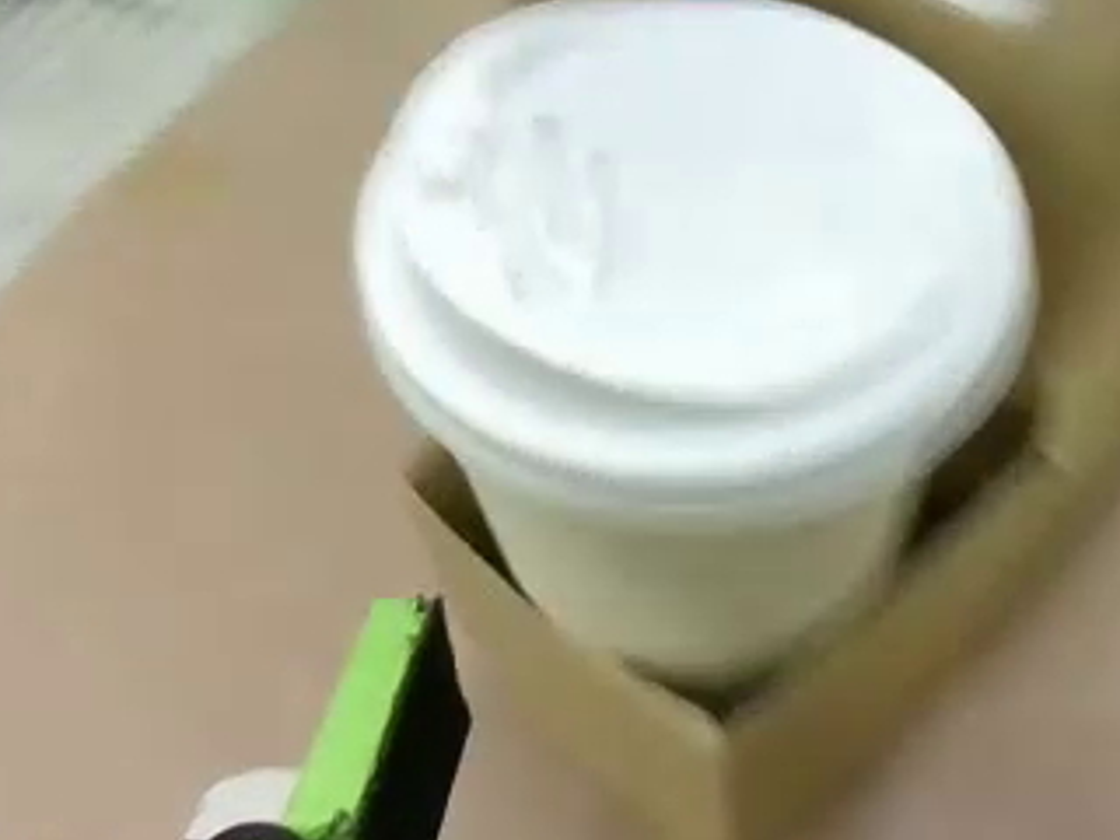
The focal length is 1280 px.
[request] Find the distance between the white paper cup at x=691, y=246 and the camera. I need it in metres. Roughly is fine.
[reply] 0.15
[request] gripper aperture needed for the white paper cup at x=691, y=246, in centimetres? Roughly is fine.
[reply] 8
